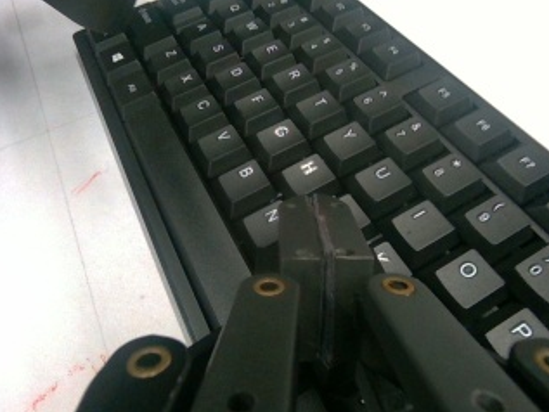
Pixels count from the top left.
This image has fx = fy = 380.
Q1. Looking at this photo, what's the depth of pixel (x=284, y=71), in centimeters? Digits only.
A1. 14.9

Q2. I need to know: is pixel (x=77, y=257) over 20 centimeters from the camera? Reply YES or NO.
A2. NO.

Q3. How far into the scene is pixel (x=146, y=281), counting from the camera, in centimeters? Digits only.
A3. 13.0

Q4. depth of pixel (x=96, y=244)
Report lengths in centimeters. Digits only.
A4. 13.8

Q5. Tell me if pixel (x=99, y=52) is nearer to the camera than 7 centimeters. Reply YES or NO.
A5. NO.

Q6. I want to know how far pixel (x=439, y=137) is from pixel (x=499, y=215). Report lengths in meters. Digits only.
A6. 0.032

